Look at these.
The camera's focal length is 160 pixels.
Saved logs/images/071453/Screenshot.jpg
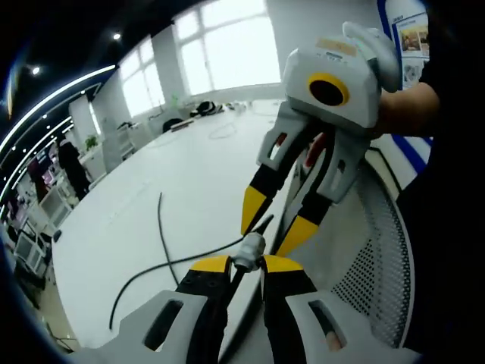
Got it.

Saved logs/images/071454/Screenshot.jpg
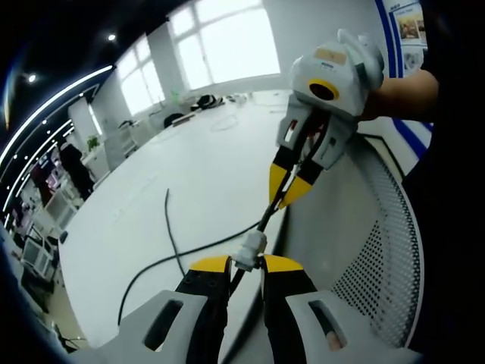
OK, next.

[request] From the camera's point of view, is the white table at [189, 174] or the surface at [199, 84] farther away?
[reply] The surface at [199, 84].
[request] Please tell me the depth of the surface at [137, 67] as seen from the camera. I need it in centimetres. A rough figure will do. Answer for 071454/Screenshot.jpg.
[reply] 222 cm.
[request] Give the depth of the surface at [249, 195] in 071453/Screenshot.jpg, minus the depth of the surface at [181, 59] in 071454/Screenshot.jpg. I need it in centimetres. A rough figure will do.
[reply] -186 cm.
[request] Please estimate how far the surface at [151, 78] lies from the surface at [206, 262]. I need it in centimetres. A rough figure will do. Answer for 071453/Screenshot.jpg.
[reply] 370 cm.
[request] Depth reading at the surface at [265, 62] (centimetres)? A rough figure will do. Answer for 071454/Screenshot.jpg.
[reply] 178 cm.
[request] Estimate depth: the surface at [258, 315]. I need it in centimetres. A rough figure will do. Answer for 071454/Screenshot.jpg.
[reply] 21 cm.
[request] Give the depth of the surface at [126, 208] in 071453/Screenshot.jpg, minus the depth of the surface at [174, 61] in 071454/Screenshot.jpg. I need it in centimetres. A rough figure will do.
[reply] -151 cm.
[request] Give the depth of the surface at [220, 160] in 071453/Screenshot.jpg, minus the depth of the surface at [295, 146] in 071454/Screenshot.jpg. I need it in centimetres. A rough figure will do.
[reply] 49 cm.
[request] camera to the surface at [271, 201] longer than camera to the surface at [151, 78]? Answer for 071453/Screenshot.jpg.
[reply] Nope.
